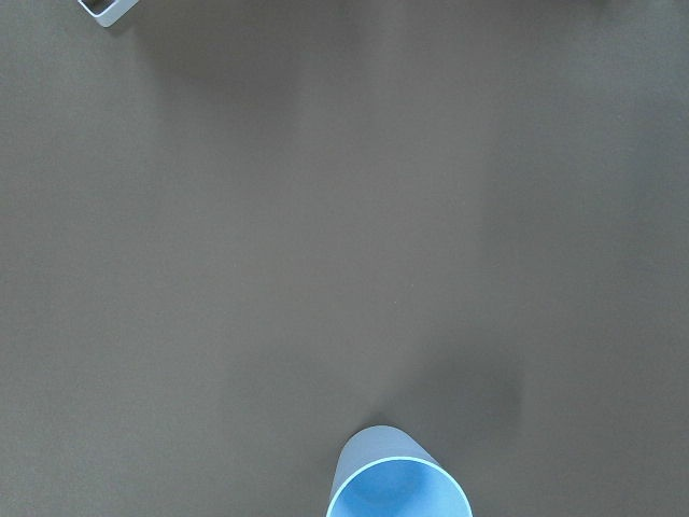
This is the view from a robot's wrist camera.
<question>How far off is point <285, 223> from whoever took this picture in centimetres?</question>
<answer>33.1 cm</answer>
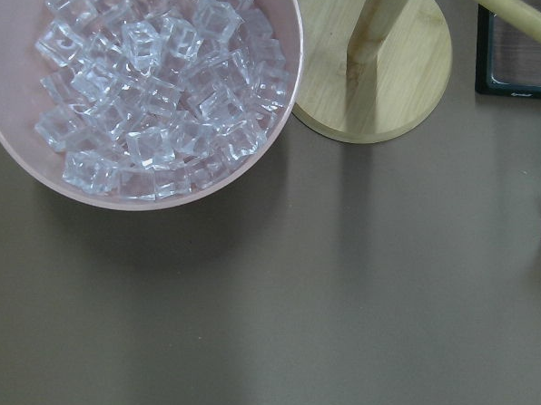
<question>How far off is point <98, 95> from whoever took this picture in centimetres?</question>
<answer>29.6 cm</answer>
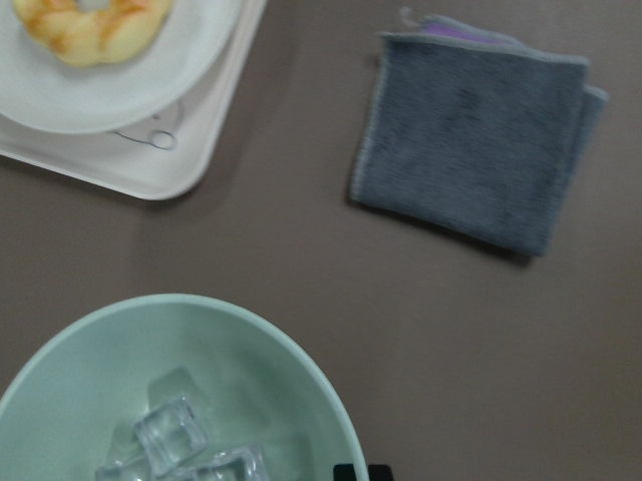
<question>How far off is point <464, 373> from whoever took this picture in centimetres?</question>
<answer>27.5 cm</answer>
